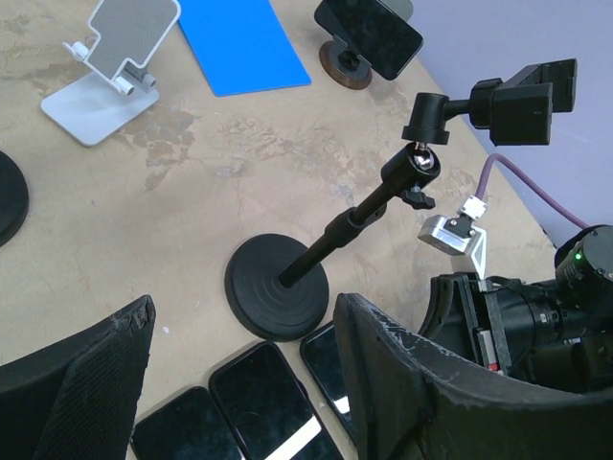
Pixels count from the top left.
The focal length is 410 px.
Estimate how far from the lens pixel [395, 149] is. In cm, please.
62 cm.
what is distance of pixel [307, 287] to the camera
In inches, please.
17 in.
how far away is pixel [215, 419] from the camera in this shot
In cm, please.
33 cm.
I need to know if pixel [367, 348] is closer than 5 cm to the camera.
No.
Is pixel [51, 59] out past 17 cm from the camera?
Yes.
